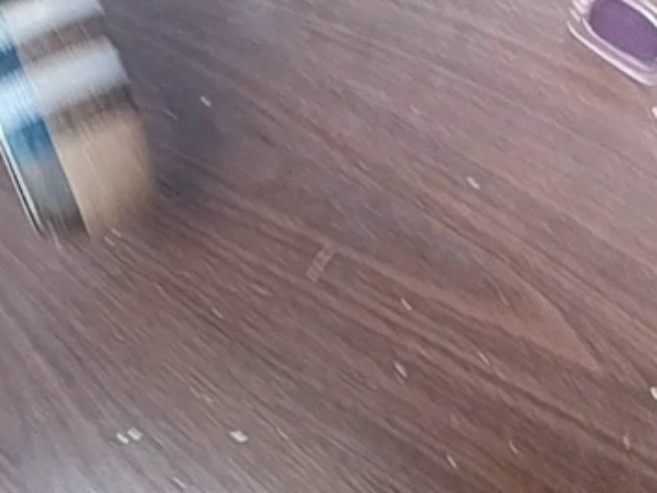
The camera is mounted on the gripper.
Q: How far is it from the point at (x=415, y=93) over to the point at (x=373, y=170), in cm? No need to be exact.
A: Roughly 5 centimetres
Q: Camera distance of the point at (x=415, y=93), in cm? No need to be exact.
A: Roughly 33 centimetres
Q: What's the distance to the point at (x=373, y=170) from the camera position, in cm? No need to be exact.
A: Roughly 31 centimetres
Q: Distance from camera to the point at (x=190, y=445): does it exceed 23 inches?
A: No
